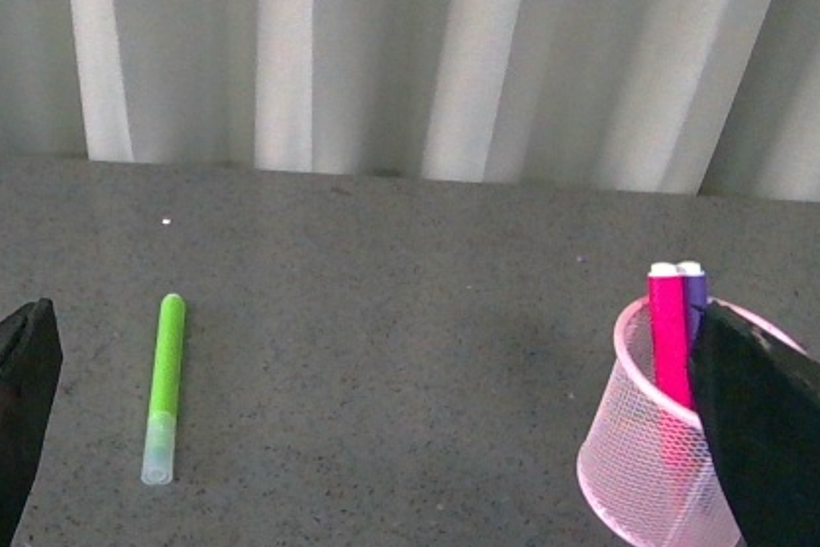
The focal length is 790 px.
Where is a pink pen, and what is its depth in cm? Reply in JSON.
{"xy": [669, 314], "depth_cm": 34.1}
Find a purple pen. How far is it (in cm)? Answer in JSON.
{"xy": [695, 277], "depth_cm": 33.8}
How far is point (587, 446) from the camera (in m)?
0.412
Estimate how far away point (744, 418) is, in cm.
8.8
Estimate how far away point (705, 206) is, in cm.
65.3
